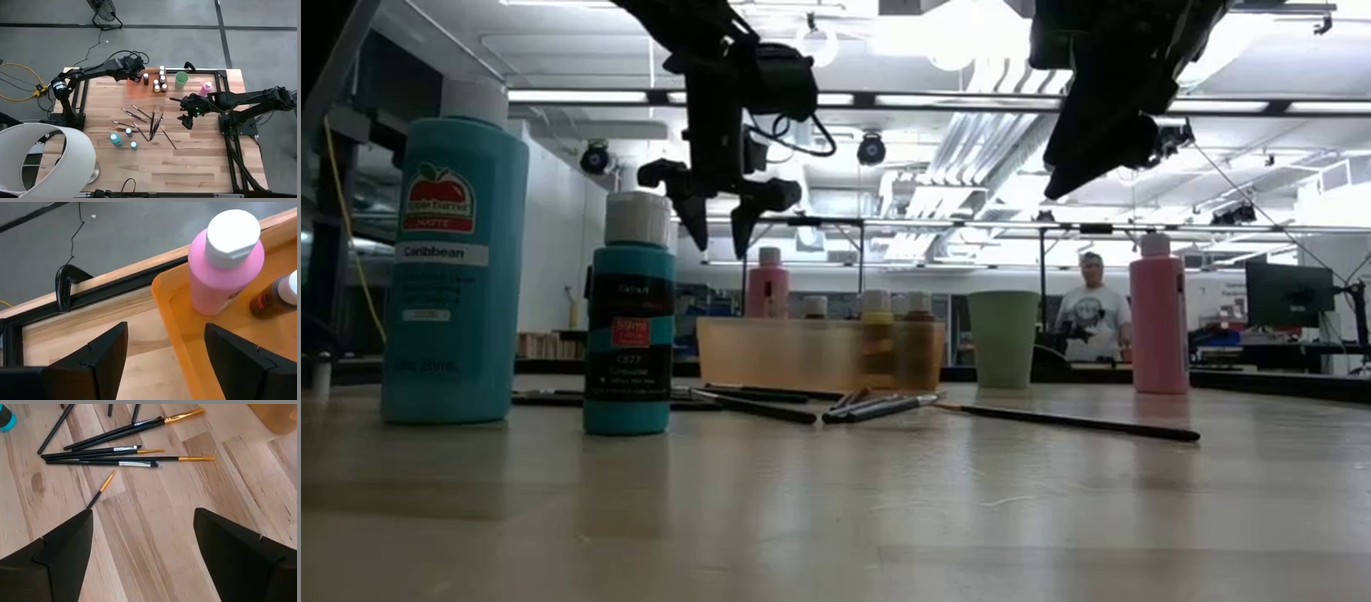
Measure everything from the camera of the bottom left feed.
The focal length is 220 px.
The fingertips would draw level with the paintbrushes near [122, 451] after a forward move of 19.0 centimetres.
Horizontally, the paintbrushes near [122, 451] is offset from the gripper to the left.
